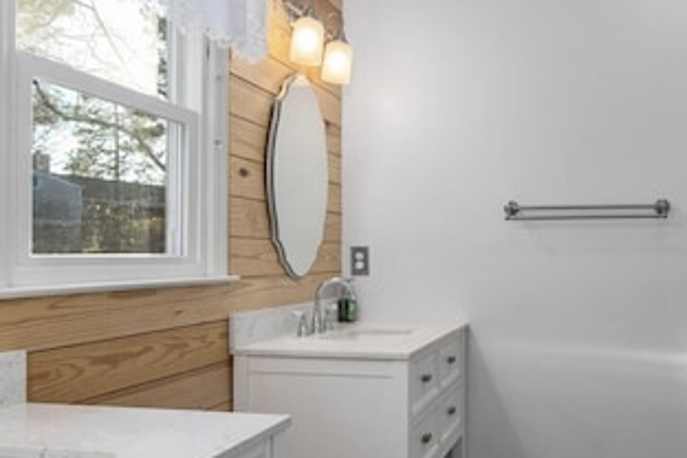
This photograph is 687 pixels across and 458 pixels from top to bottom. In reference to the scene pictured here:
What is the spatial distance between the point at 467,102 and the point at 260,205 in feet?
3.14

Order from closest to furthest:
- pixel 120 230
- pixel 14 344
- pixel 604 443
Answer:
pixel 14 344
pixel 120 230
pixel 604 443

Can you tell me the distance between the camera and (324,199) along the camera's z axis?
2.58m

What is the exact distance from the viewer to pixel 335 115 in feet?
8.96

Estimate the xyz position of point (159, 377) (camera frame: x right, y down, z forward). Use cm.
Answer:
(-44, 38, 174)

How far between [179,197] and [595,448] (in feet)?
5.77

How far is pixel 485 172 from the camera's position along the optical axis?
254cm

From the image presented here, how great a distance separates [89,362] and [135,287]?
205 millimetres

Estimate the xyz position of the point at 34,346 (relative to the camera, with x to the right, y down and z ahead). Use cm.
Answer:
(-59, 24, 142)

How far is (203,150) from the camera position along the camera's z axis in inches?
77.5

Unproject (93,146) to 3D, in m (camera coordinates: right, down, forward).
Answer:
(-0.56, -0.19, 1.66)

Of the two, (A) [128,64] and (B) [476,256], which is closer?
(A) [128,64]

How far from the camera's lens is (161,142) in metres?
1.89

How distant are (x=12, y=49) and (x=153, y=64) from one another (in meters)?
0.50

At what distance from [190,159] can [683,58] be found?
5.92 feet

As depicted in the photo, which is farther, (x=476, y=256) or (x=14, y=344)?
(x=476, y=256)

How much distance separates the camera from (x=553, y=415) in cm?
241

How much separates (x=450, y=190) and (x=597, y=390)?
0.99 metres

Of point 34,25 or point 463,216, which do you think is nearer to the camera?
point 34,25

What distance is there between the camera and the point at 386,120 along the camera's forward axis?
2.71 meters

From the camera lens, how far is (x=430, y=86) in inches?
104

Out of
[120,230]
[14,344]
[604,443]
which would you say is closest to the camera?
[14,344]

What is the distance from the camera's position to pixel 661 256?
228cm
